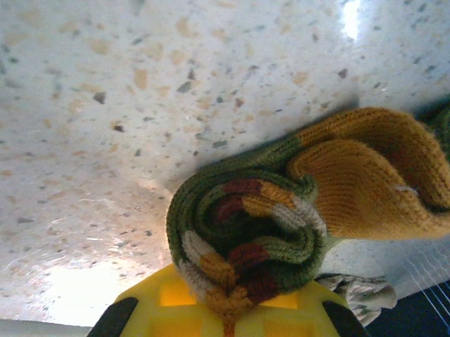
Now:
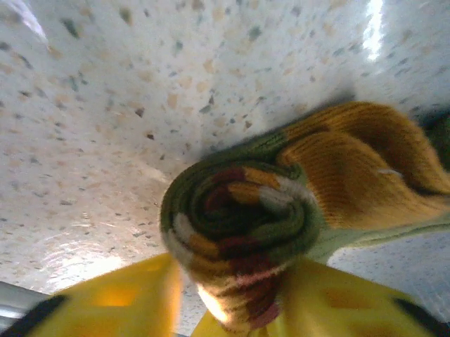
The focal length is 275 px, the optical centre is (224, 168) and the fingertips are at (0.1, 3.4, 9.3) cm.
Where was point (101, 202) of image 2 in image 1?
[70, 214]
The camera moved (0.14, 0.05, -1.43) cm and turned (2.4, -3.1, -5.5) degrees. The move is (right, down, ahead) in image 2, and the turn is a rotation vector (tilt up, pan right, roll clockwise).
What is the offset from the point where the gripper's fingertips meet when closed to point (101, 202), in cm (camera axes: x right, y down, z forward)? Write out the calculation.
Same point in image 1: (70, 214)
Lens distortion: small
Corrected for the turn = (70, 214) rotated by (-2.4, 3.1, 5.5) degrees = (84, 210)
Shift in x = 84 − 101 = -17 px
Pixels from centre = 84 − 224 = -140 px
Depth = (focal length × move right − pixels from centre × move ahead) / shift = (275 × 0.14 − (-140) × (-1.43)) / (-17) = (38.5 − 200.2) / (-17) = -161.7 / (-17) = 9.5 cm
Right of the camera = (x − centre x) × depth / focal length = (101 − 224) × 9.5 / 275 = -4.2 cm
Down from the camera = (y − centre y) × depth / focal length = (202 − 168) × 9.5 / 275 = 1.2 cm
Offset = (right, down, depth) − fingertips = (-4.2, 1.2, 9.5) − (0.1, 3.4, 9.3) = (-4.3, -2.2, 0.2) cm
Between the fingers? no
